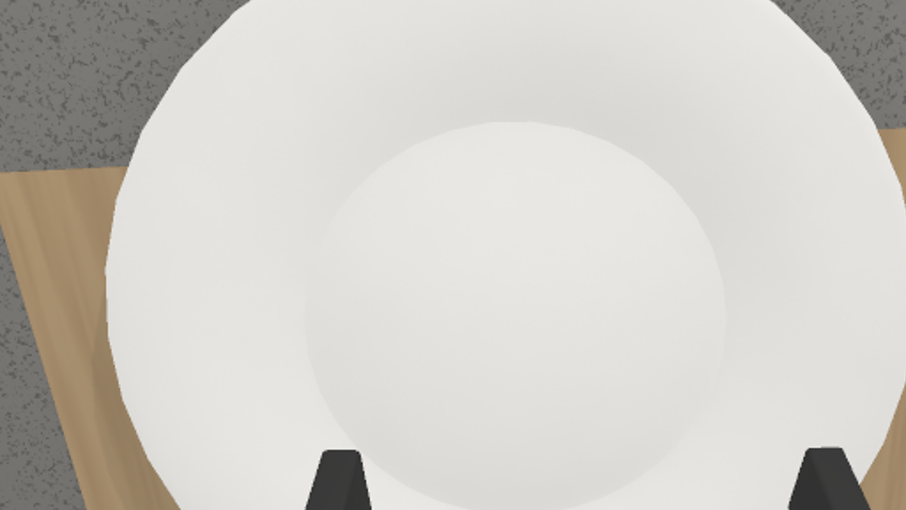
> How far is pixel column 445, row 425 from the end of the gripper fingers?
6.7 centimetres
> How far is the plate near column 512, row 282 from the end of the gripper fingers?
6.2 centimetres
> How far is pixel column 708, row 333 from the end of the gripper fingers?
6.7 centimetres
